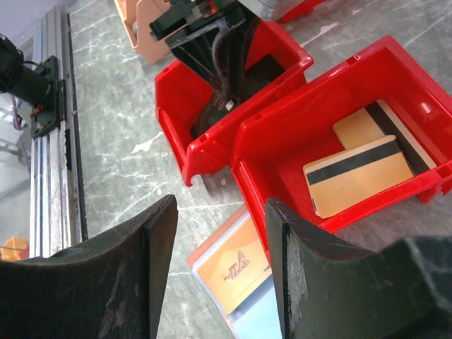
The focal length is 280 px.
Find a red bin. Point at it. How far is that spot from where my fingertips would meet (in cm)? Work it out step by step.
Where the fingertips would meet: at (225, 199), depth ≈ 14.9 cm
Red bin: at (289, 134), depth ≈ 27.5 cm
Ahead = object depth − fingertip depth = 27.5 − 14.9 = 12.6 cm
Right of the fingertips ≈ 6.1 cm
Down from the fingertips ≈ -4.9 cm
Distance = √(ahead² + right² + down²) = √(12.6² + 6.1² + (-4.9)²) = 14.8 cm
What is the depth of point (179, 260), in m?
0.32
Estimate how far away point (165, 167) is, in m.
0.38
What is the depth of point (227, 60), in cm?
24.9
